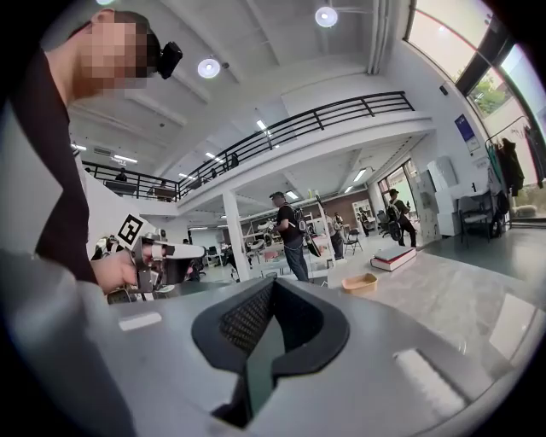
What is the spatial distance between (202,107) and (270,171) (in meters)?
4.168

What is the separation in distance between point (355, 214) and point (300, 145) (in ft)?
13.723

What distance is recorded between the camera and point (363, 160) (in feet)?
11.163

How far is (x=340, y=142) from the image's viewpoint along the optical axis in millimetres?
2155

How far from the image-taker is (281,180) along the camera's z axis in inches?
153.90

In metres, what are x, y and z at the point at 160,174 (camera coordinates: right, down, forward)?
(-5.594, -1.954, 4.829)

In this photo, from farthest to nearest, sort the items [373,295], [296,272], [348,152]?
1. [348,152]
2. [296,272]
3. [373,295]

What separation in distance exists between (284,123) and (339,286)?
339.8 centimetres

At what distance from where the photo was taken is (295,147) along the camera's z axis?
237.9 cm

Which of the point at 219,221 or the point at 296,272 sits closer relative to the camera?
the point at 296,272

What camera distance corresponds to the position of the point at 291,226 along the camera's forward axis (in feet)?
6.696

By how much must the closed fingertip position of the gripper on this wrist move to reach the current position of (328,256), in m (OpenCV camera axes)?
(1.066, 0.790, 2.338)

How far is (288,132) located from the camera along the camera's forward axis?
271.6 centimetres

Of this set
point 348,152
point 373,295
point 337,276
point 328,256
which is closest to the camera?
point 373,295

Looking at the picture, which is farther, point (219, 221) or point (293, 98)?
point (219, 221)

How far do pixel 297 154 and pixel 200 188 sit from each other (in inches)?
107.48

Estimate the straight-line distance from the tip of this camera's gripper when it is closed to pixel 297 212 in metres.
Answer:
2.030

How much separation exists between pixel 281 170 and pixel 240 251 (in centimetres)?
206.0

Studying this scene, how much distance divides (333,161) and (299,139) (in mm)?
1421

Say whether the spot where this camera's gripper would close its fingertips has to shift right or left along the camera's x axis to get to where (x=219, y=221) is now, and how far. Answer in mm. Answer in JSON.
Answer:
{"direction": "left", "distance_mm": 2456}

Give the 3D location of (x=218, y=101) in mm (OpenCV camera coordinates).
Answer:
(-2013, -3964, 3386)

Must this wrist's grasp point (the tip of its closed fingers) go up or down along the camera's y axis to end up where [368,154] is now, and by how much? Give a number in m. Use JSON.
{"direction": "up", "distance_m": 1.818}

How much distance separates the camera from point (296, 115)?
262.7 centimetres

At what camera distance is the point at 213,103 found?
11.322 ft

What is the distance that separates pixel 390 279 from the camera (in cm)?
47.4

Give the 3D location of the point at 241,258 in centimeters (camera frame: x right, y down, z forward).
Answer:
(-84.0, 101.9, 289.2)

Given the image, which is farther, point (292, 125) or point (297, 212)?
point (292, 125)
